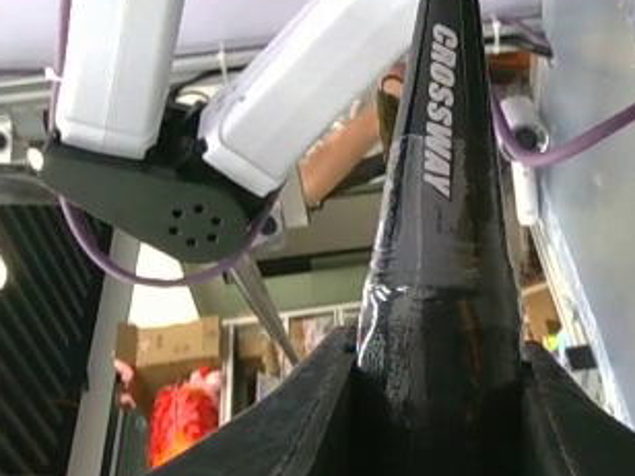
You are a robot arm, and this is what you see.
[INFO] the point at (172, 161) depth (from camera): 50.7 cm
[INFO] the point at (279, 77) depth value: 47.4 cm
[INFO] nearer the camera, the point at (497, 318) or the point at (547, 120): the point at (497, 318)
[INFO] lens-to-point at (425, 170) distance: 12.8 cm
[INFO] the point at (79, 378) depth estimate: 486.3 cm
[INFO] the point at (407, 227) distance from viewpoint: 12.4 cm
